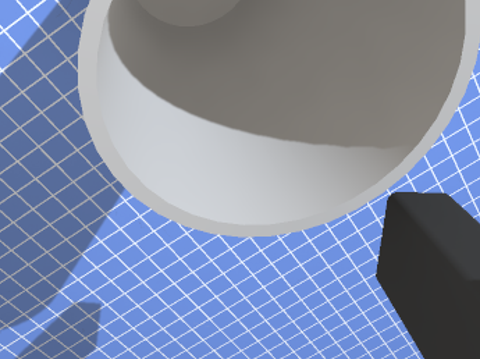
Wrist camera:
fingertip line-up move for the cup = Right: 2.8 centimeters / up: 3.4 centimeters
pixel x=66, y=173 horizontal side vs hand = Left
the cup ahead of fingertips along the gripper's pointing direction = 4.4 centimeters
